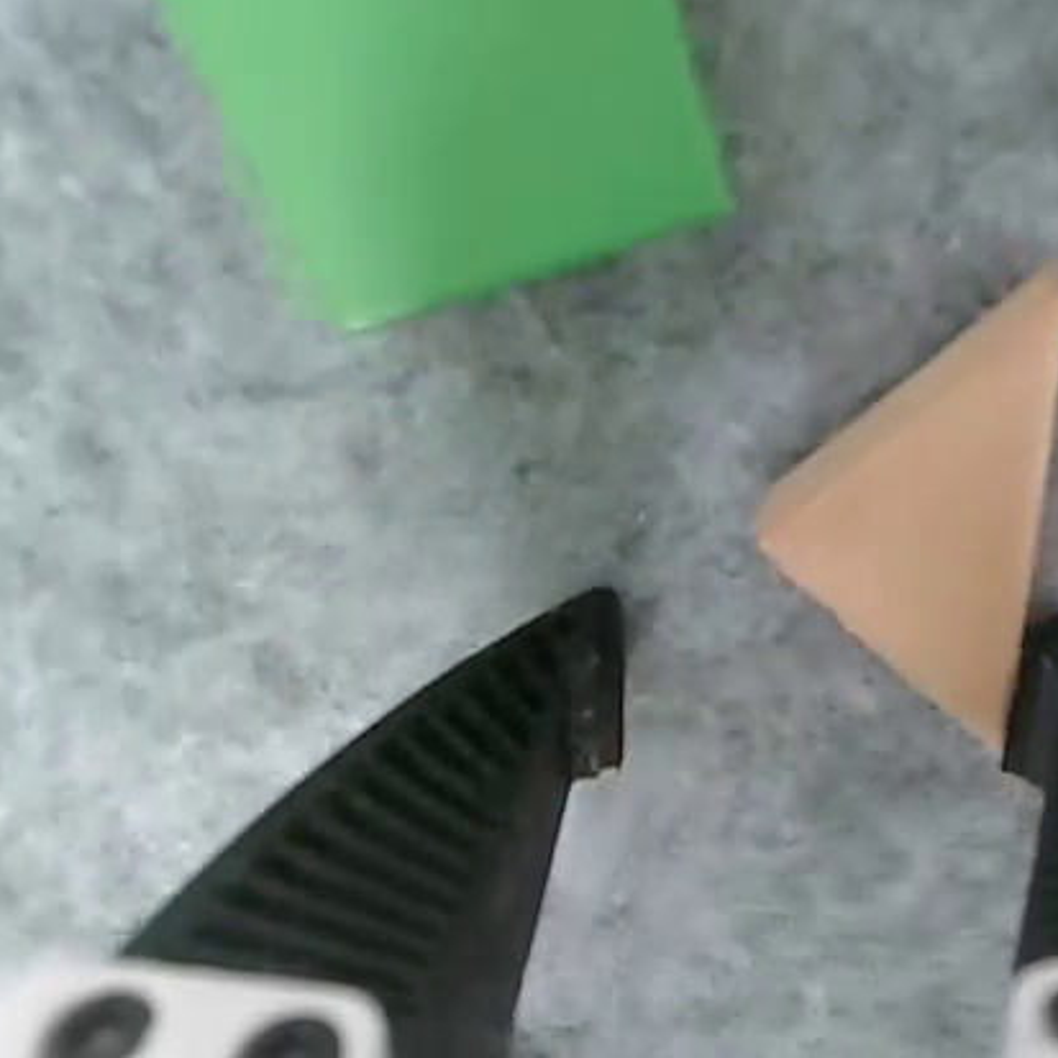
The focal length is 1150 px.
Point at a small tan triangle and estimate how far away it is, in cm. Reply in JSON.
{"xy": [931, 508], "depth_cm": 10.5}
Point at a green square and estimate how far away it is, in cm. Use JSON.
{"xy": [431, 57], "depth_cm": 8.7}
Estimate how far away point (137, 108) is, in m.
0.10
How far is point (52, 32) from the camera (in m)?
0.10
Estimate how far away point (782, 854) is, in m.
0.14
